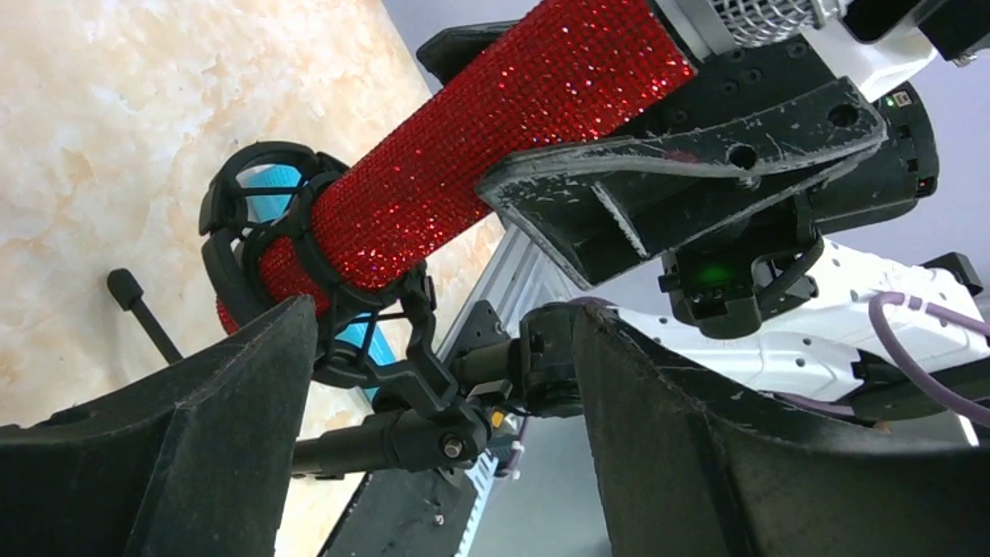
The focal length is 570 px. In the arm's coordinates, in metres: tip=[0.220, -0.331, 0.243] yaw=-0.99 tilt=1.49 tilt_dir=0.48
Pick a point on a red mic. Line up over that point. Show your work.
Red mic: at (588, 62)
Spot straight below the gripper: (61, 442)
Offset right in the image ≈ -0.014 m (measured parallel to the ground, though from here the point appears right of the landing spot)
Offset up in the image ≈ 0.044 m
Image right, in the arm's axes = (cos(yaw), sin(yaw)) = (cos(-0.99), sin(-0.99)) = (0.549, -0.836)
Image up, in the arm's axes = (-sin(yaw), cos(yaw)) = (0.836, 0.549)
Move = offset right * image right + offset up * image up = -0.014 * (0.549, -0.836) + 0.044 * (0.836, 0.549) = (0.029, 0.036) m
New position = tip + move = (0.220, -0.331) + (0.029, 0.036) = (0.249, -0.295) m
Length of the move = sqrt(0.029^2 + 0.036^2) = 0.046 m
Lined up before the move (within 0.02 m)? 0.046 >= 0.02, so no
